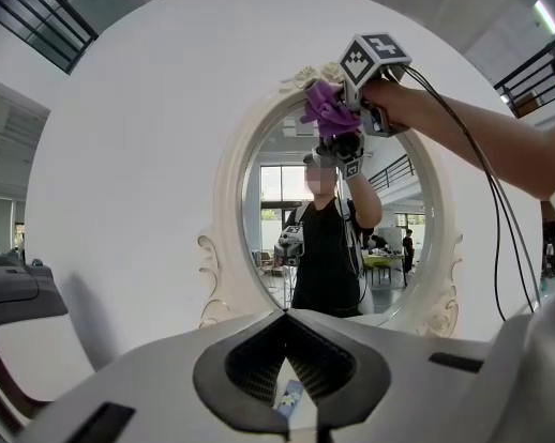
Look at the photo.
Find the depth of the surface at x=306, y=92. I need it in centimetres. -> Approximately 31.3 cm.
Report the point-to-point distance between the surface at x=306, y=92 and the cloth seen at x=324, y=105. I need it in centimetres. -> Approximately 4.9 cm.
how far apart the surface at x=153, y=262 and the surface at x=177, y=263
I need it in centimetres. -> Approximately 7.1 cm.
